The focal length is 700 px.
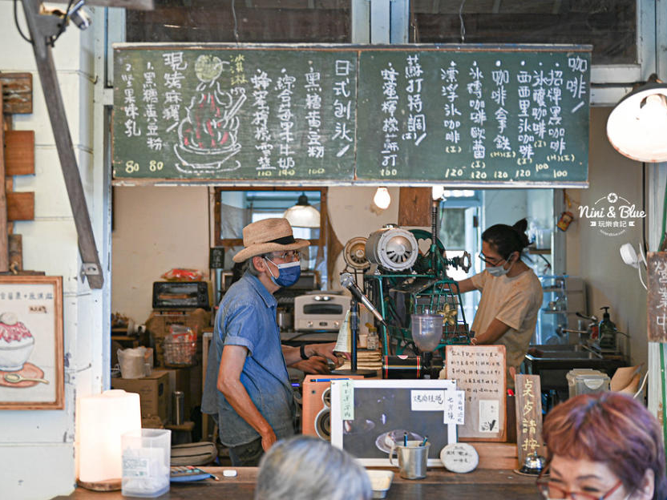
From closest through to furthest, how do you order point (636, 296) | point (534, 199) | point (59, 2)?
point (59, 2) < point (636, 296) < point (534, 199)

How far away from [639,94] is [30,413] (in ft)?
8.72

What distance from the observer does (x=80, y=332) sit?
2.81m

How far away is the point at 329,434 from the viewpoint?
3.05 metres

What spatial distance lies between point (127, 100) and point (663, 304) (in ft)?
7.74

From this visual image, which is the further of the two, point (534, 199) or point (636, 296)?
point (534, 199)

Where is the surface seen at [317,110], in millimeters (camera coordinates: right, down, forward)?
(-68, -577, 2888)

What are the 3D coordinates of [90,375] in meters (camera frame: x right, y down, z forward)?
(-1.00, 0.52, 2.88)

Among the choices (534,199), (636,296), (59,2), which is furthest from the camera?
(534,199)

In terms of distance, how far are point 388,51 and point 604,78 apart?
37.0 inches

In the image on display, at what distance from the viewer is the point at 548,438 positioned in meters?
1.91

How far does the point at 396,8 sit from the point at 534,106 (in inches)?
28.4

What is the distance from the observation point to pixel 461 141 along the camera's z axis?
2.88 metres

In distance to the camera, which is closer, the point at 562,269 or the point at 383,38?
the point at 383,38

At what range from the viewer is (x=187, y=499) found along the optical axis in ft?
8.55

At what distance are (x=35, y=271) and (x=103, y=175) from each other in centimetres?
49

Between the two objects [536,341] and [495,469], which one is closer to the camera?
[495,469]

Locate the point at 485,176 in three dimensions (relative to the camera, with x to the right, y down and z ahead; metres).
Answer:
(0.63, -0.30, 2.87)

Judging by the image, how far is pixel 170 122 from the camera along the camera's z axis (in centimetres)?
291

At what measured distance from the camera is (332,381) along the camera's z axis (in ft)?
9.75

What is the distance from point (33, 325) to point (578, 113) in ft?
7.77

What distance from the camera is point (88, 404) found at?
2.73 m

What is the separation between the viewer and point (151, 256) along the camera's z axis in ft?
27.7
